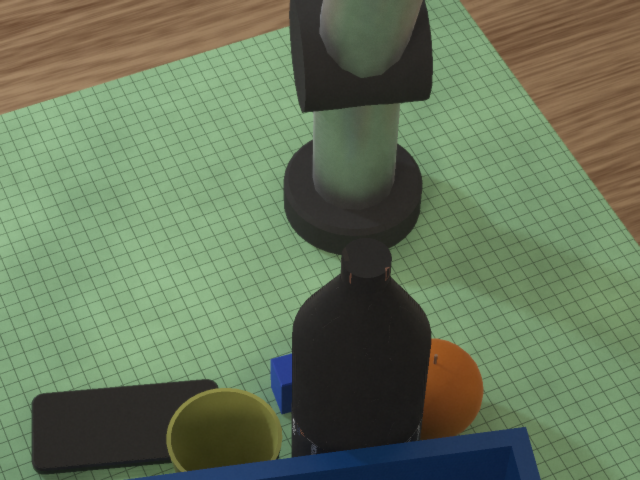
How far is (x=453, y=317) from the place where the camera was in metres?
1.313

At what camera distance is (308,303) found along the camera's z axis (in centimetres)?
101.3

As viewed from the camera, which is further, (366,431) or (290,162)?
(290,162)

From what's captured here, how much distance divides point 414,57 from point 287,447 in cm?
31.1

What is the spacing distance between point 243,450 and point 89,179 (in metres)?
0.329

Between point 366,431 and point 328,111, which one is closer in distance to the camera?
point 366,431

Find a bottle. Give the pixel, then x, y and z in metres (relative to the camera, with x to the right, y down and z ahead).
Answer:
[359,358], at (0.024, 0.072, 0.980)

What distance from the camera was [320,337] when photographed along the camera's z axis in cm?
98.8

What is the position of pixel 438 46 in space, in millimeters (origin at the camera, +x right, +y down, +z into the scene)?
(110, -180, 1506)

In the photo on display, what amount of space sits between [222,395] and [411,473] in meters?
0.166

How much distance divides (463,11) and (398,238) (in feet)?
0.964

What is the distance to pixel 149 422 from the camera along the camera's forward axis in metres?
1.237

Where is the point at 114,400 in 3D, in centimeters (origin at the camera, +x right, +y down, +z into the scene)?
(-15.9, 12.4, 124.8)

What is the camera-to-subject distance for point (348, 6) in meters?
1.095

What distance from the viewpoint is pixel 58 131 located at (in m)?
1.433

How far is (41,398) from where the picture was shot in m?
1.249

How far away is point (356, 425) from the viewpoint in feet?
3.343

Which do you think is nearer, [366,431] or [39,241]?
[366,431]
